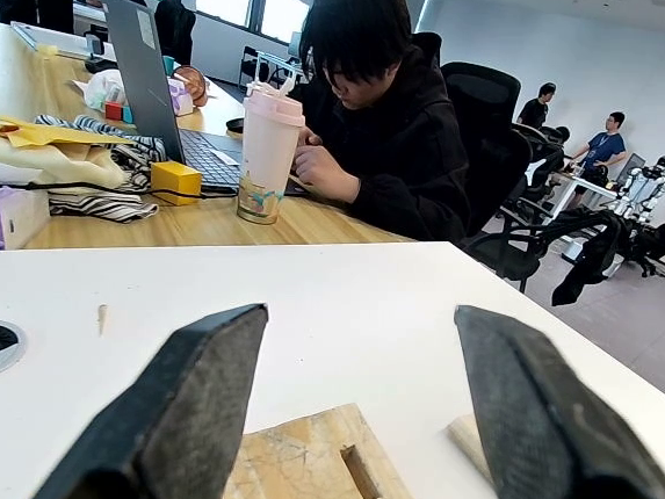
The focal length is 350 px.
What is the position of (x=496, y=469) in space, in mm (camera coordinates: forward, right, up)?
(69, 34, -46)

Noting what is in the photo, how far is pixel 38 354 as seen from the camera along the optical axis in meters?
0.255

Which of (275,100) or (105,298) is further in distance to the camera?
(275,100)

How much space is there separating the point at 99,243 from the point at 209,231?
130mm

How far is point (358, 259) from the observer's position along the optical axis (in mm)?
529

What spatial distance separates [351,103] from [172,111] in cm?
38.6

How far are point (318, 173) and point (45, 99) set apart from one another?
0.558m

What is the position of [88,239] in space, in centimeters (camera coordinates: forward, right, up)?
(41.7, -27.4, 1.0)

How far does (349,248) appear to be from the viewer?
554mm

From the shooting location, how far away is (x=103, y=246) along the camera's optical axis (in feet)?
1.354

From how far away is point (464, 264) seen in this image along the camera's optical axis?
0.642 metres

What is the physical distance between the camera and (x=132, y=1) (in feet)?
1.751

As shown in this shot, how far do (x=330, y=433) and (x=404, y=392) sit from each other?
0.119m

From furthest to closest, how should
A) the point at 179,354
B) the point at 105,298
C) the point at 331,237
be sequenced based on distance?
the point at 331,237 → the point at 105,298 → the point at 179,354

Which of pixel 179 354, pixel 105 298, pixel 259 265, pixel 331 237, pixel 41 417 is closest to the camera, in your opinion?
pixel 179 354

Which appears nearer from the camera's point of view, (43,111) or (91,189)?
(91,189)

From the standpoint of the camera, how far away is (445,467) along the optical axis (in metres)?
0.258

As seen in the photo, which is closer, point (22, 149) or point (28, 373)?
point (28, 373)

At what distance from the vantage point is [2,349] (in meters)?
0.251

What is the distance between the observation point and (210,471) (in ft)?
0.214

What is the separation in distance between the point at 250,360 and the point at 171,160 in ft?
2.023

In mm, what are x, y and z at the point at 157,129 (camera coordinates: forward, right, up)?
(631, -293, 200)

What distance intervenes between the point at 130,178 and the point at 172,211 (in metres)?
0.073
